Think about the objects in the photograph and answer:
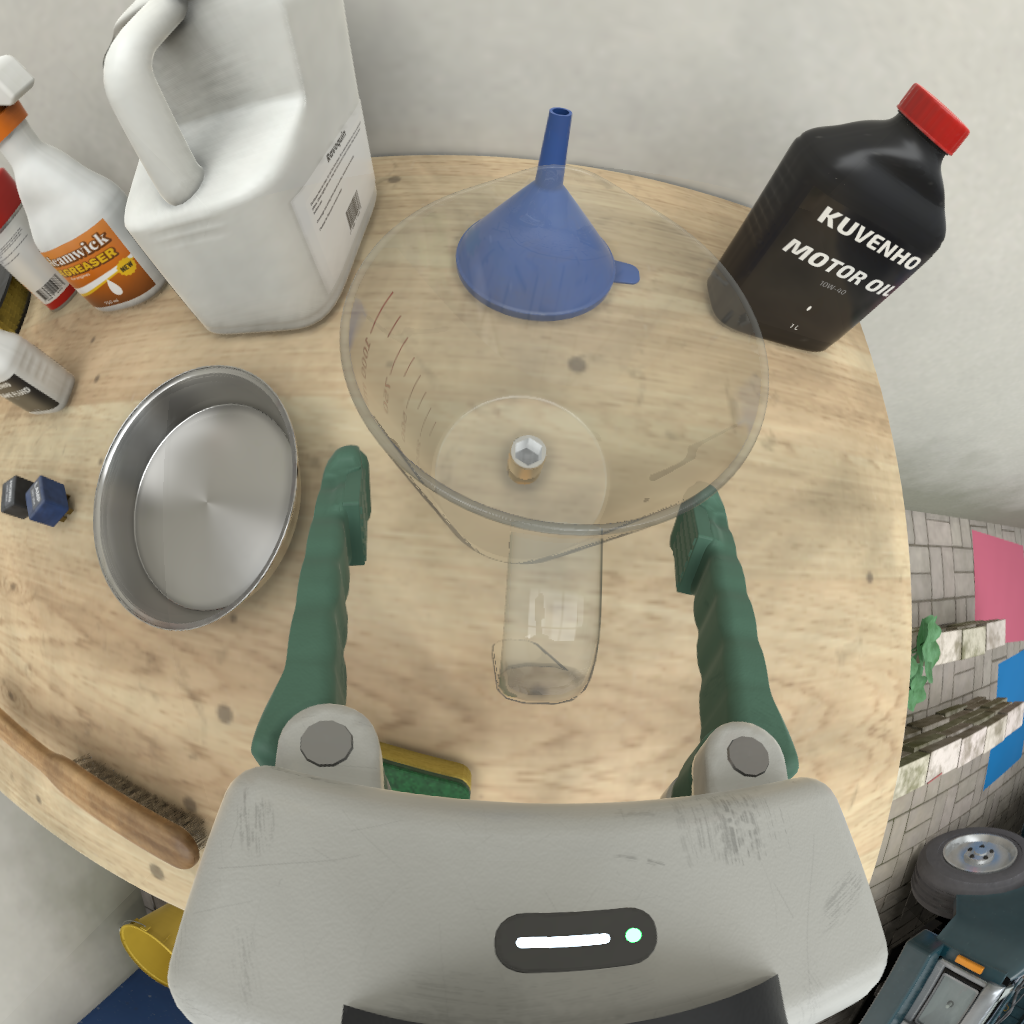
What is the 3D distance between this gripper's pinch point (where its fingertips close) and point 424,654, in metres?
0.107

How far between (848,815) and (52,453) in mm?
696

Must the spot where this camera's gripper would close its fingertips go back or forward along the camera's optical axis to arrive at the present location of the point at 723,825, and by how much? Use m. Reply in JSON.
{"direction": "back", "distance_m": 0.130}

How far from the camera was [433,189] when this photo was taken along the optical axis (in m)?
0.301

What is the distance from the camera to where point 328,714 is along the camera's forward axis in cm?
6.8

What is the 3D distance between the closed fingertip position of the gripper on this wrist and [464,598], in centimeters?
8.1

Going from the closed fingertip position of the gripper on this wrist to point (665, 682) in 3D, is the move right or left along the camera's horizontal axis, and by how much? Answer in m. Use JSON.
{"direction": "right", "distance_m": 0.080}

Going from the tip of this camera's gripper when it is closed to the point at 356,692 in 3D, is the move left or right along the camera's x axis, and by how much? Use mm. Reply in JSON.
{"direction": "left", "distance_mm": 89}

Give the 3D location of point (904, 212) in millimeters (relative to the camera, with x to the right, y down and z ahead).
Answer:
(217, -165, 135)

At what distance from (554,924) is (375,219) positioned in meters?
0.395

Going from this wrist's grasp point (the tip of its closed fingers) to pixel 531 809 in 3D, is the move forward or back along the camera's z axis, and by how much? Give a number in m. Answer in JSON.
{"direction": "back", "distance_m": 0.126}

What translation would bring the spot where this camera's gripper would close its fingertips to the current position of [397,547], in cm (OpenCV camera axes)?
(-6.8, 2.5, 5.8)

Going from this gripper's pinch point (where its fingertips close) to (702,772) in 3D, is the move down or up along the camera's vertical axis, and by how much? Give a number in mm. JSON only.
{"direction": "down", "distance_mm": 54}

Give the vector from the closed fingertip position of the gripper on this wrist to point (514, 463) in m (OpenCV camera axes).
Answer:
(-0.005, -0.018, 0.040)

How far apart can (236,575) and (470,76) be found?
406 millimetres

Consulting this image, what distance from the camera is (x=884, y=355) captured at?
50.3 centimetres

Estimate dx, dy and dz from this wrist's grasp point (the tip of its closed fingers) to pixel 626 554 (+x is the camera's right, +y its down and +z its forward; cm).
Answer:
(5.8, 3.0, 6.5)

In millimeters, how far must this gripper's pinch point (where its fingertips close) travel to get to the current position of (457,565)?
76

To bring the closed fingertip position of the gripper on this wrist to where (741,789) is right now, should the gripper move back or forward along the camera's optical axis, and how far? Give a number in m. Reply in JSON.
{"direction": "back", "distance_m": 0.122}

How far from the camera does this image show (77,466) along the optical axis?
228 mm
